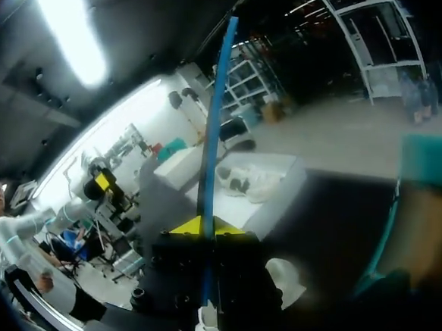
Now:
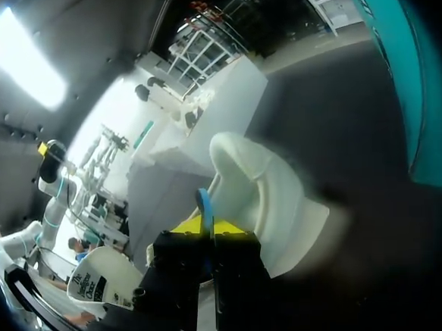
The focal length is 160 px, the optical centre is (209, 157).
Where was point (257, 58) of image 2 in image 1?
[292, 104]
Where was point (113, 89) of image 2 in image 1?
[148, 87]
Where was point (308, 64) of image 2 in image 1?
[340, 181]
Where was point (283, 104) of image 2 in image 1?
[311, 212]
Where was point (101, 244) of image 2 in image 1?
[94, 231]
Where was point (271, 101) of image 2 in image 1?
[303, 203]
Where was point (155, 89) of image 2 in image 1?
[187, 100]
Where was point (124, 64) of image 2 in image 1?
[165, 66]
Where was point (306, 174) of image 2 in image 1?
[305, 270]
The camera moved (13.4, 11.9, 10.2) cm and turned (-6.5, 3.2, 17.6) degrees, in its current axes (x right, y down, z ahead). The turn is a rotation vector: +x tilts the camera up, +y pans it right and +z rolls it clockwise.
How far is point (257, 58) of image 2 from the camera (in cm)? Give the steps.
In image 1: (292, 104)
Lens distortion: too large to triangulate
Estimated depth ≈ 269.7 cm
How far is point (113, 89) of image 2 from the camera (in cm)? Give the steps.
In image 1: (148, 87)
Lens distortion: too large to triangulate
Estimated depth ≈ 367.6 cm
